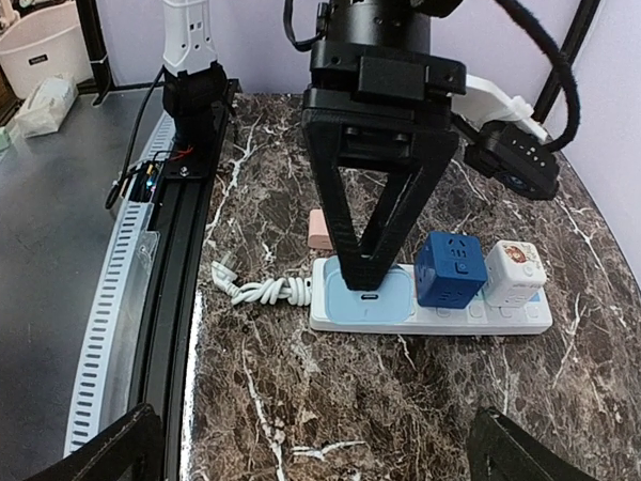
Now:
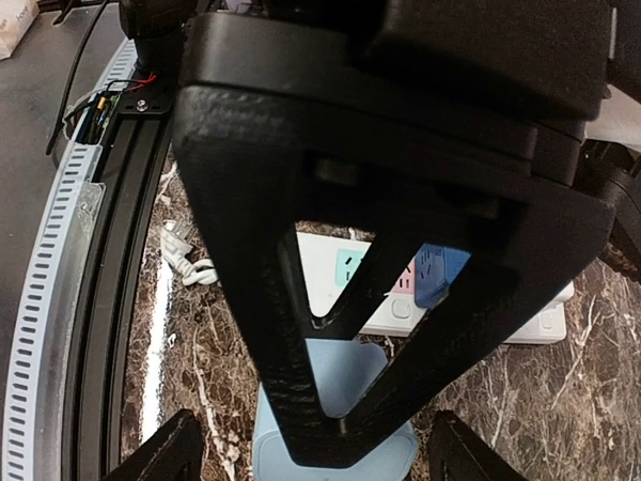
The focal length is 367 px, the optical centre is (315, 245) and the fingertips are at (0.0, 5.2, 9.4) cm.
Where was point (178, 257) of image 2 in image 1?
[227, 282]
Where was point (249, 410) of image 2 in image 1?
[291, 400]
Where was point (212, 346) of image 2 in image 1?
[258, 351]
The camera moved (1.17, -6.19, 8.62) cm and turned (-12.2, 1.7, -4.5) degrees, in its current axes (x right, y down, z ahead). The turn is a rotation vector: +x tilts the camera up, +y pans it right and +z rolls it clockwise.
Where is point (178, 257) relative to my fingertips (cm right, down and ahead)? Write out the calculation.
Match in image 1: (227, 282)
Lens distortion: small
With the camera's turn undone = (227, 282) rotated by (12.2, -1.7, 4.5) degrees = (215, 196)
Disparity in y = 196 - 257 = -61 px
Pixels from centre = 196 - 245 = -49 px
Depth = (focal length · move down - pixels from centre · move ahead) / disparity = (367 · (-6.19) - (-49) · 8.62) / (-61) = (-2271.73 - (-422.38)) / (-61) = -1849.35 / (-61) = 30.3 cm
Right of the camera ≈ -11.9 cm
Down from the camera ≈ 1.0 cm
Offset = (right, down, depth) - fingertips = (-11.9, 1.0, 30.3) - (0.0, 5.2, 9.4) = (-11.9, -4.2, 20.9) cm
Between the fingers? no
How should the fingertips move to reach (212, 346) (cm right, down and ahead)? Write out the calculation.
Match in image 1: (258, 351)
Lens distortion: small
With the camera's turn undone = (258, 351) rotated by (12.2, -1.7, 4.5) degrees = (244, 265)
Disparity in y = 265 - 346 = -81 px
Pixels from centre = 265 - 245 = 20 px
Depth = (focal length · move down - pixels from centre · move ahead) / disparity = (367 · (-6.19) - 20 · 8.62) / (-81) = (-2271.73 - 172.4) / (-81) = -2444.13 / (-81) = 30.2 cm
Right of the camera ≈ -9.0 cm
Down from the camera ≈ 8.7 cm
Offset = (right, down, depth) - fingertips = (-9.0, 8.7, 30.2) - (0.0, 5.2, 9.4) = (-9.0, 3.5, 20.8) cm
Between the fingers? no
